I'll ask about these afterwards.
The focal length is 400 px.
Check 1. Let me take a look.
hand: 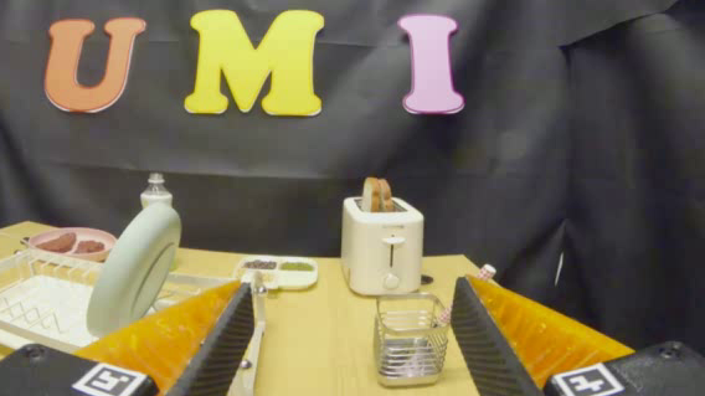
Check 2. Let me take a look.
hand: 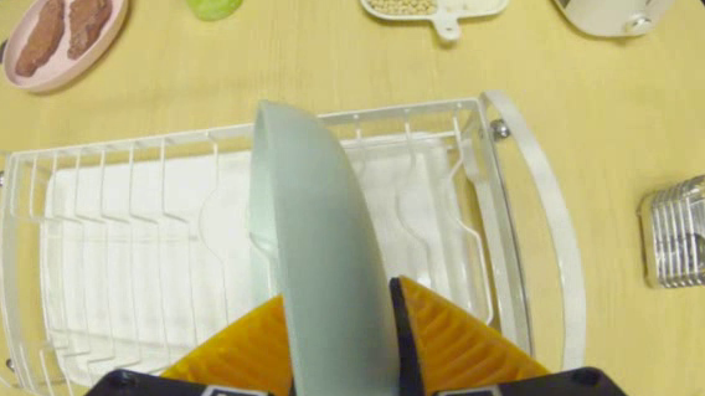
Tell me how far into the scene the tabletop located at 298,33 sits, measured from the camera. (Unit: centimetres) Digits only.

37.7

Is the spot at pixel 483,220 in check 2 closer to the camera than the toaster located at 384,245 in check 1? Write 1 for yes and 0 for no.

1

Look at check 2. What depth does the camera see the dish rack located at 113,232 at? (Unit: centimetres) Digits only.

31.9

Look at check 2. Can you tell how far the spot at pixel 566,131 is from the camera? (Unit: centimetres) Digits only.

32.8

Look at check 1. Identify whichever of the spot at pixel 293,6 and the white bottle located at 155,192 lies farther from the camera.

spot at pixel 293,6

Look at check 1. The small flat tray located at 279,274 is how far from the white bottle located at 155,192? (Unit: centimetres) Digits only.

28.8

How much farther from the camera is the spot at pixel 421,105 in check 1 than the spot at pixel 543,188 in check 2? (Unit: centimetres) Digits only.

78.3

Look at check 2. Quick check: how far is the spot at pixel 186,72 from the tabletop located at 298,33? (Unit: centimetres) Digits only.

12.7

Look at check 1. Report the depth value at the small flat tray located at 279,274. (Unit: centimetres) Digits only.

73.0

